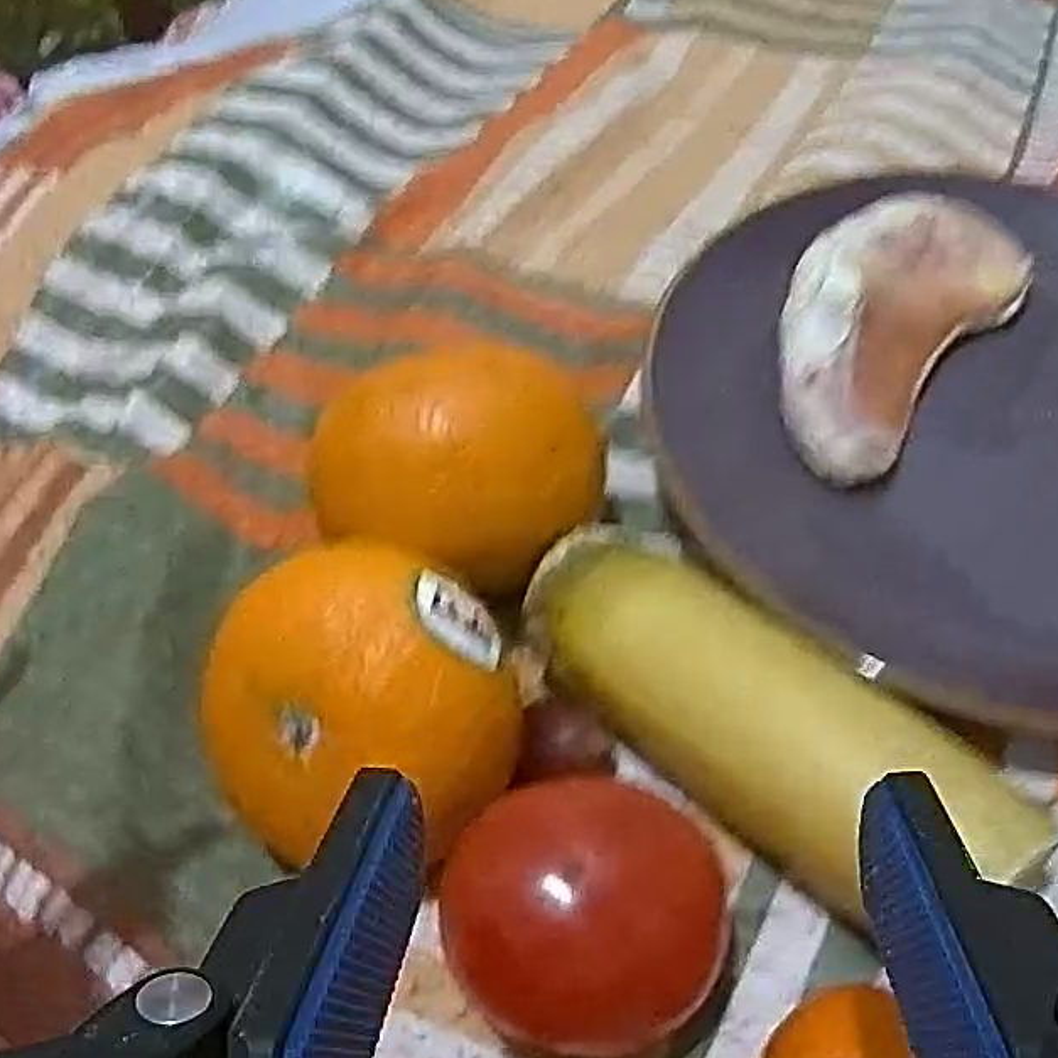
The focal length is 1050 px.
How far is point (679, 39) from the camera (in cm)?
42.4
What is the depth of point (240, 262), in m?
0.32
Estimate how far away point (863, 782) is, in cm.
17.3
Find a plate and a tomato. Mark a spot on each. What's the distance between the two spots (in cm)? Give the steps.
Plate: pixel (998, 581), depth ≈ 22.8 cm
Tomato: pixel (584, 923), depth ≈ 14.8 cm
Offset in the image plane ≈ 10.2 cm
Depth offset = 22.8 − 14.8 = 8.0 cm
Distance = √(offset in the image plane² + depth offset²) = √(10.2² + 8.0²) = 13.0 cm
